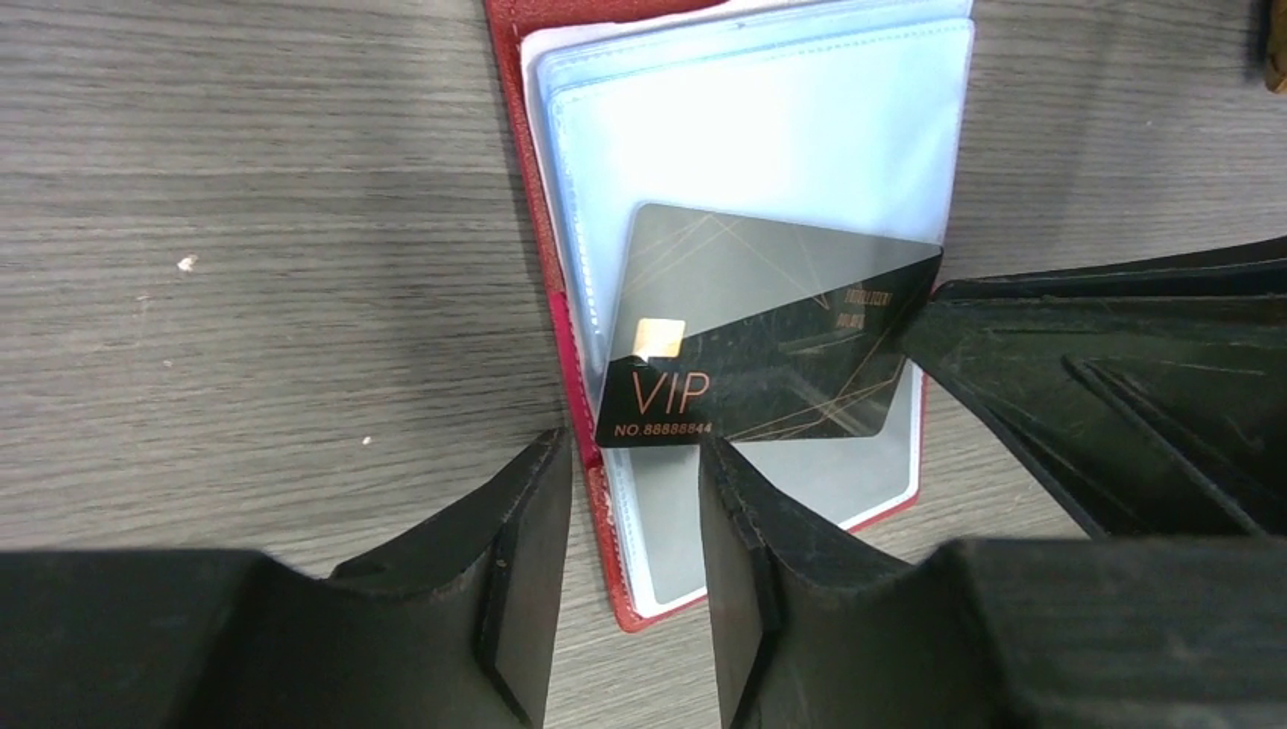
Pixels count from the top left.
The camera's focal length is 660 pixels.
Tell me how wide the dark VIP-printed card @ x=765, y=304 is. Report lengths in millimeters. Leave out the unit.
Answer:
52
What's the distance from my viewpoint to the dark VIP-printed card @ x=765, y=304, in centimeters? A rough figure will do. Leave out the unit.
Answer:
15
